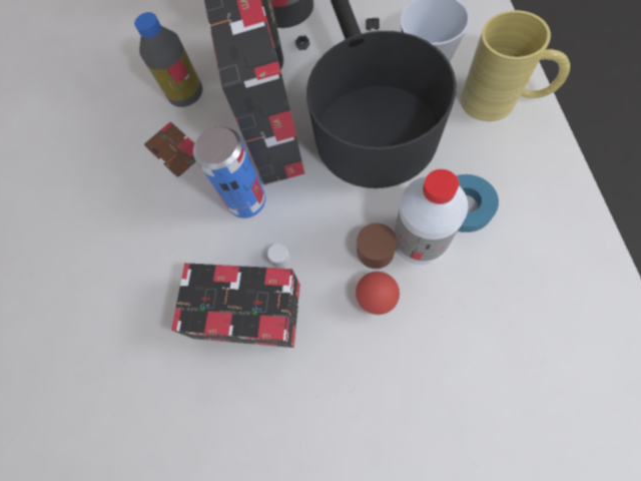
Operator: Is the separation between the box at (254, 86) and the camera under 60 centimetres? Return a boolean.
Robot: true
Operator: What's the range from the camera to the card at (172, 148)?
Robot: approx. 60.1 centimetres
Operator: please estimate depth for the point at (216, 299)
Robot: approx. 44.5 centimetres
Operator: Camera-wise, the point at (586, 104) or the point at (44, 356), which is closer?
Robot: the point at (44, 356)
